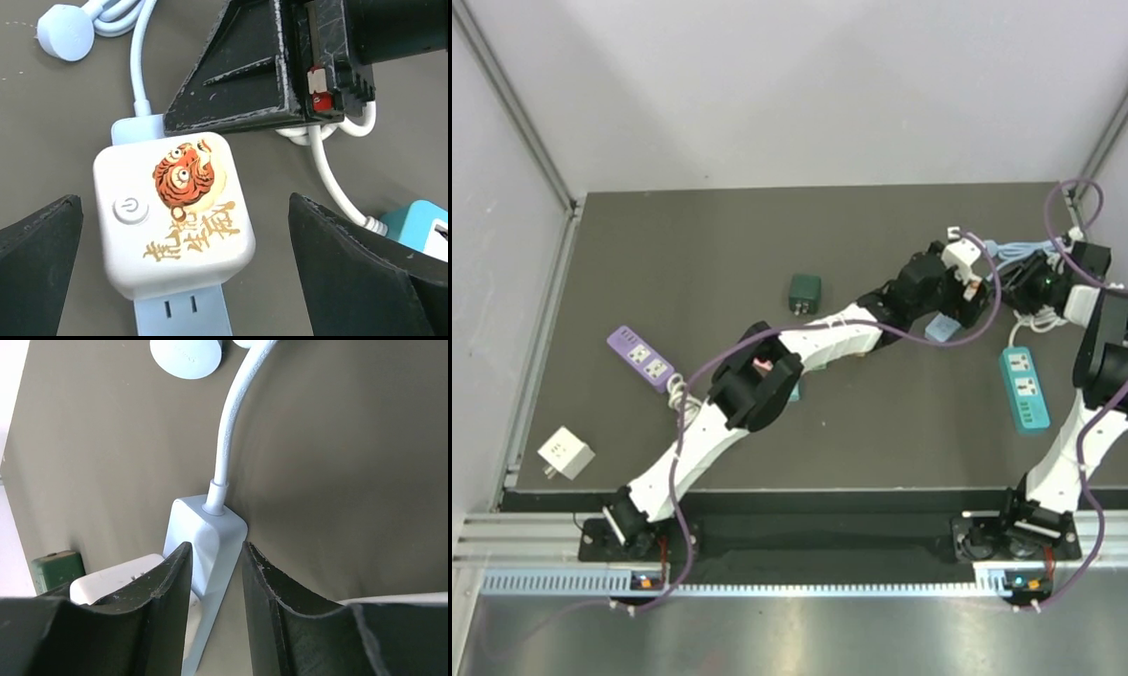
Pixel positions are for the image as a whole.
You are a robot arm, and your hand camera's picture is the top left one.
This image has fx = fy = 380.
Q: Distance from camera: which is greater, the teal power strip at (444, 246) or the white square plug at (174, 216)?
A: It would be the teal power strip.
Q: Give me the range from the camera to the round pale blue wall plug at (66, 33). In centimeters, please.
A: Depth: 25.0 centimeters.
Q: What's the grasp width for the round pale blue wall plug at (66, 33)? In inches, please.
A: Best guess: 1.5 inches.
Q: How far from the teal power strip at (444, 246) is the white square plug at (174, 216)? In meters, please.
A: My estimate is 0.159 meters.
